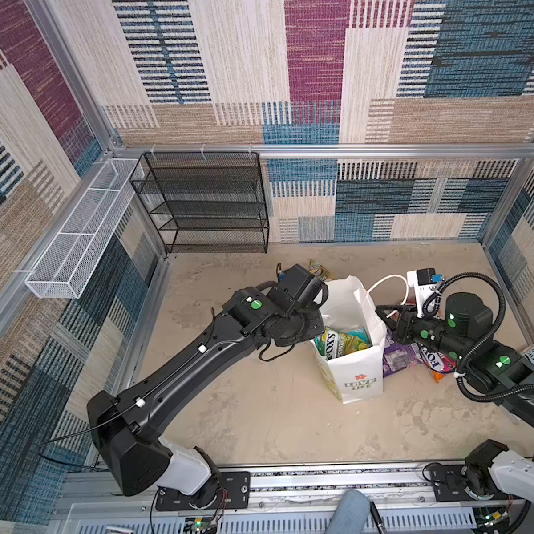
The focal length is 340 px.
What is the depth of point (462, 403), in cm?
87.4
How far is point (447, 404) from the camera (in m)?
0.873
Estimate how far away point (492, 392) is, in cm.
52.6
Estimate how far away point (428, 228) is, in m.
1.256
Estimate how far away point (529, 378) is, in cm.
51.2
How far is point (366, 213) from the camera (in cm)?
119.6
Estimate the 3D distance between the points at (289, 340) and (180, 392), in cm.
25.9
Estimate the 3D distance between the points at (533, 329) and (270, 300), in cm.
91.6
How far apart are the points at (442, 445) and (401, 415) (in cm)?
11.2
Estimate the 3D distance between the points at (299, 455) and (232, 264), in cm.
66.0
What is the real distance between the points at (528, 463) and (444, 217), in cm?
83.0
